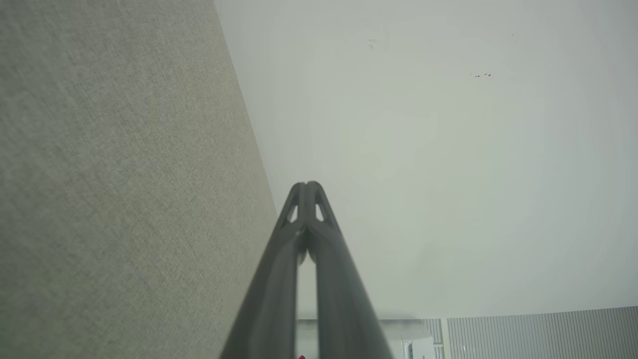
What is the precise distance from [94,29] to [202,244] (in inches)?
7.48

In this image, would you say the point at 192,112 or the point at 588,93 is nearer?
the point at 192,112

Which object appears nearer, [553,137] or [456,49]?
[456,49]

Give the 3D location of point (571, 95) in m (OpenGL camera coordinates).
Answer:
(0.664, 0.192, -0.609)

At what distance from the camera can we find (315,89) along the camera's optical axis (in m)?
0.60

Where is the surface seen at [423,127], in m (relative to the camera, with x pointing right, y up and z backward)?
(0.285, 0.113, -0.656)

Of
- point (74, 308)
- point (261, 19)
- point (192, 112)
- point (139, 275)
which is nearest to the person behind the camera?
point (74, 308)

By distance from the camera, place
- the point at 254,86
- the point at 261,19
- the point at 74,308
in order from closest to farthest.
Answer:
1. the point at 74,308
2. the point at 261,19
3. the point at 254,86

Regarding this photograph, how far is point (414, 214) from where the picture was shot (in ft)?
2.74

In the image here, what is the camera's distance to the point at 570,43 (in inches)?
21.16

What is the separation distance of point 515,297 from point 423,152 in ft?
2.60

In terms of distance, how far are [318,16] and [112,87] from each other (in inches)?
18.42

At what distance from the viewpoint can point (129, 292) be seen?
0.16m

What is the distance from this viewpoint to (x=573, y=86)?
59.4 cm

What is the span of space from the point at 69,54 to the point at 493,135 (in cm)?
82.9

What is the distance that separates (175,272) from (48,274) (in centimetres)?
9.5

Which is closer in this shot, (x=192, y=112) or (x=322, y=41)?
(x=192, y=112)

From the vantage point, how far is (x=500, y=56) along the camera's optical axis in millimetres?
557

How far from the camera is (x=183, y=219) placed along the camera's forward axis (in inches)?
8.60

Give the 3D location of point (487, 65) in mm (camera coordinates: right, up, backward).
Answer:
(402, 247, -568)

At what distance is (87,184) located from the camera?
0.14 m

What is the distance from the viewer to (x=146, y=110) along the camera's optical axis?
187mm

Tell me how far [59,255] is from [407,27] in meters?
0.63
